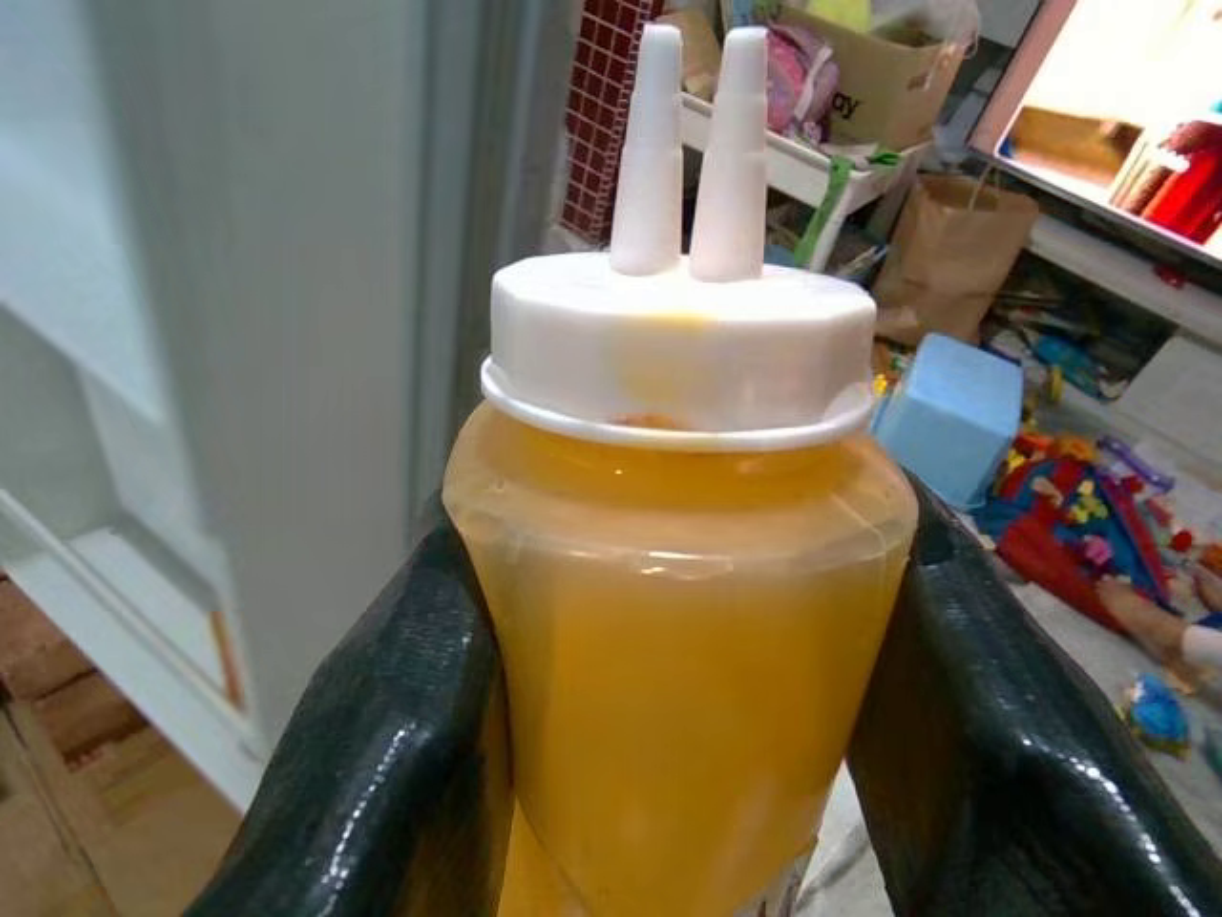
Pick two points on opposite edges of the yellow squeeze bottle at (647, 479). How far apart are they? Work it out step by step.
Physical size ≈ 4.0 cm
Endpoints: (447, 507), (876, 448)
Apparent size = √((876 - 447)² + (507 - 448)²) = 433 px
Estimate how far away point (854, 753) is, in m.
0.081
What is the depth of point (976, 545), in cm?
7.2
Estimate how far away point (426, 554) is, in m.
0.069
